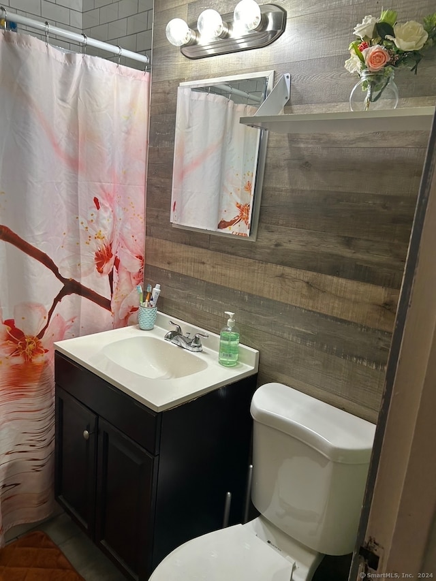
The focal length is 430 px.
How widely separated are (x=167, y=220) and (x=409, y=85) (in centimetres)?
110

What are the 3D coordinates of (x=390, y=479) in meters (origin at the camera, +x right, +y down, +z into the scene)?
(0.20, 0.22, 0.49)

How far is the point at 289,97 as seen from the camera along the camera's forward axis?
4.79 ft

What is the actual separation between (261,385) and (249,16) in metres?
1.31

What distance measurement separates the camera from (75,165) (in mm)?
1760

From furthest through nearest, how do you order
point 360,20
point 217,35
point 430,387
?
point 217,35 → point 360,20 → point 430,387

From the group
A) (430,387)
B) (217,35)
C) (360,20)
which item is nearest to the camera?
(430,387)

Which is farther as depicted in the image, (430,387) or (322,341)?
(322,341)

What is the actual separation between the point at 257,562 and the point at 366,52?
1470 millimetres

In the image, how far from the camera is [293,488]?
1327mm

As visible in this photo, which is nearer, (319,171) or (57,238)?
(319,171)

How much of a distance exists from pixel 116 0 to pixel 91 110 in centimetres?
73

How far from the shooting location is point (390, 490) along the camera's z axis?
1.62 ft

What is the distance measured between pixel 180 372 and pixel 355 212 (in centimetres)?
93

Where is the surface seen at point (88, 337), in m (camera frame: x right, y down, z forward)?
(-0.56, 0.20, 1.85)

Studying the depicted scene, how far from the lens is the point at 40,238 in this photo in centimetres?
171

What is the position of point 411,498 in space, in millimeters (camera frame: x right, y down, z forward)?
(213, 229, 472)

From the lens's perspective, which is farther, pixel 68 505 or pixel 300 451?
pixel 68 505

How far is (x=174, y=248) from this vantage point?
1.94 metres

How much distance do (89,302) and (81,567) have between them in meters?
1.10

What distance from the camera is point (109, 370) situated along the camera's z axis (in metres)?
1.54

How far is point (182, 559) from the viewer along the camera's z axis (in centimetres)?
126

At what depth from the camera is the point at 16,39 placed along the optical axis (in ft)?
4.94
